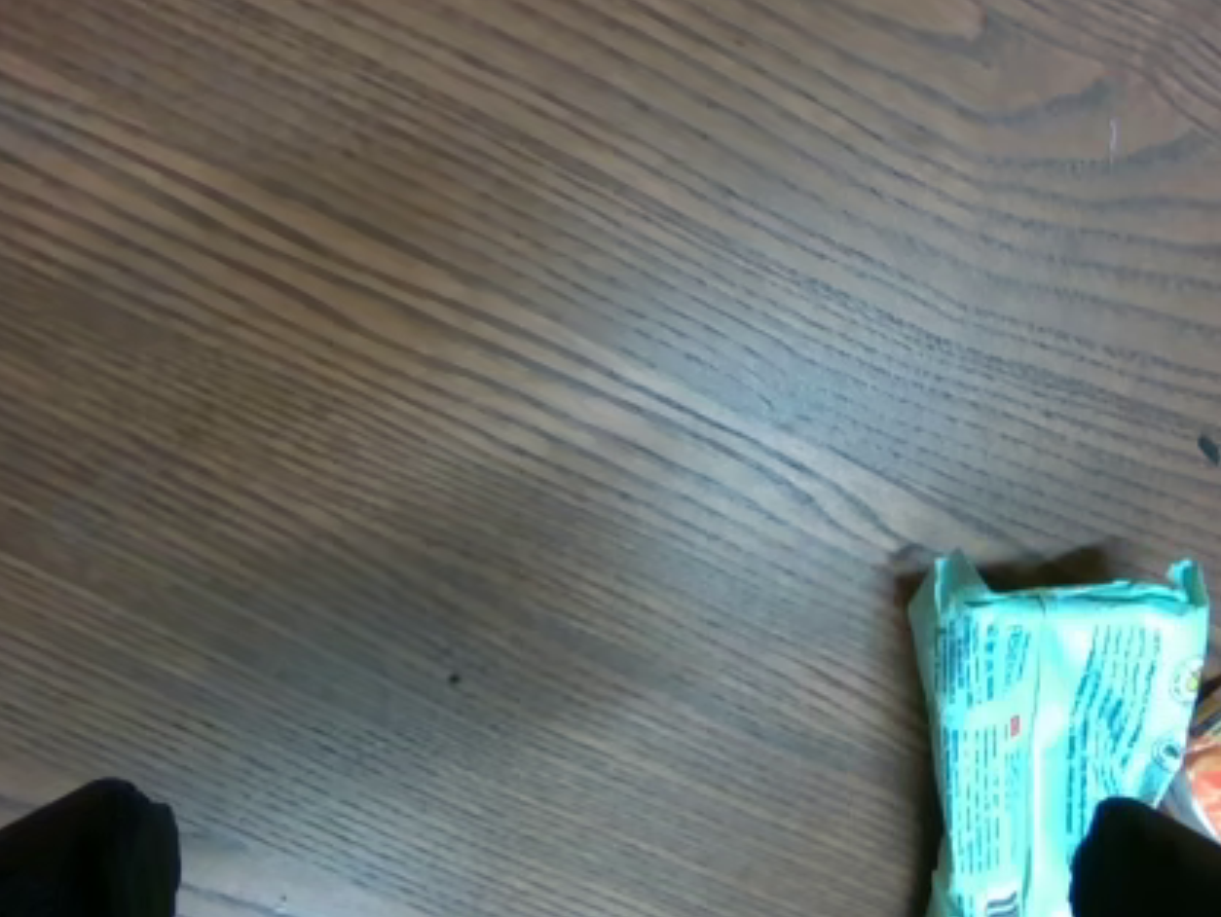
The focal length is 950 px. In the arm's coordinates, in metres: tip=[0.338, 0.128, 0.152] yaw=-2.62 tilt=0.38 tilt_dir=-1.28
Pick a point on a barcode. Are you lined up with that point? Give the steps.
Barcode: pixel (1006, 909)
Spot straight below the gripper: (557, 579)
Error right in the image ≈ 0.119 m
Error up in the image ≈ -0.087 m
Image right, in the arm's axes = (cos(yaw), sin(yaw)) = (cos(-2.62), sin(-2.62)) = (-0.867, -0.498)
Image up, in the arm's axes = (-sin(yaw), cos(yaw)) = (0.498, -0.867)
Move = error right × image right + error up × image up = 0.119 × (-0.867, -0.498) + (-0.087) × (0.498, -0.867) = (-0.146, 0.016) m
Goal = tip + move = (0.338, 0.128) + (-0.146, 0.016) = (0.192, 0.144) m
Length of the move = √((-0.146)² + 0.016²) = 0.147 m
Lined up (within 0.02 m)? 0.147 ≥ 0.02, so no
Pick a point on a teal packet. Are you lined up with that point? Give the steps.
Teal packet: pixel (1058, 667)
Spot straight below the gripper: (557, 579)
Error right in the image ≈ 0.125 m
Error up in the image ≈ -0.019 m
Image right, in the arm's axes = (cos(yaw), sin(yaw)) = (cos(-2.62), sin(-2.62)) = (-0.867, -0.498)
Image up, in the arm's axes = (-sin(yaw), cos(yaw)) = (0.498, -0.867)
Move = error right × image right + error up × image up = 0.125 × (-0.867, -0.498) + (-0.019) × (0.498, -0.867) = (-0.118, -0.046) m
Goal = tip + move = (0.338, 0.128) + (-0.118, -0.046) = (0.220, 0.082) m
Length of the move = √((-0.118)² + (-0.046)²) = 0.127 m
Lined up (within 0.02 m)? 0.127 ≥ 0.02, so no
